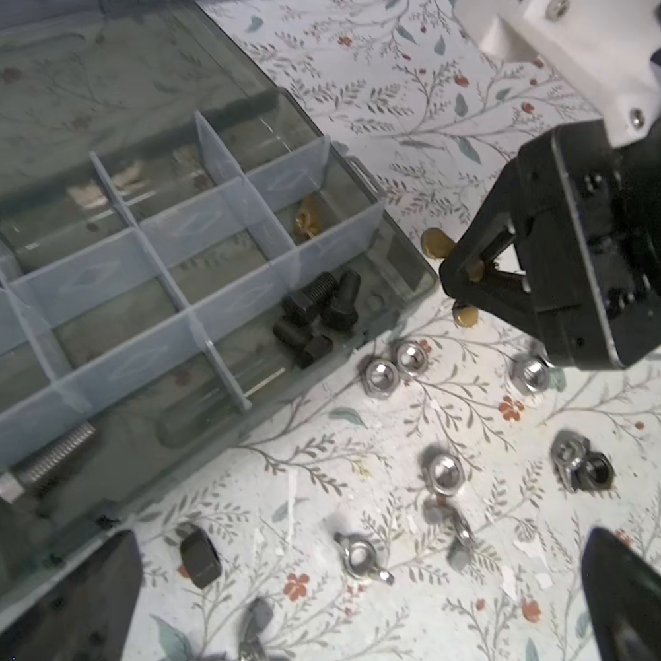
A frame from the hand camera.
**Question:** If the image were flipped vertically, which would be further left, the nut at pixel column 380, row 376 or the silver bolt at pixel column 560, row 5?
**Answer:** the nut

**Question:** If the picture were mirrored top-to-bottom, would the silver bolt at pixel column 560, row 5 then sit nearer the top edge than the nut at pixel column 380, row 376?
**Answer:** no

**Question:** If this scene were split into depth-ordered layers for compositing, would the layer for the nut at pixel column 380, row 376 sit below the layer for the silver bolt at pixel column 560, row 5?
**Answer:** yes

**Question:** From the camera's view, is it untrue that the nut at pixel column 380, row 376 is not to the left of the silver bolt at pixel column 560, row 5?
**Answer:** yes

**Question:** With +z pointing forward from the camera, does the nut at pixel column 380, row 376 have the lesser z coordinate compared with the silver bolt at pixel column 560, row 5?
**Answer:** no

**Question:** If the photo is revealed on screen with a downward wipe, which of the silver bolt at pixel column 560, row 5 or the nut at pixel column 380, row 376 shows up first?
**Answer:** the silver bolt

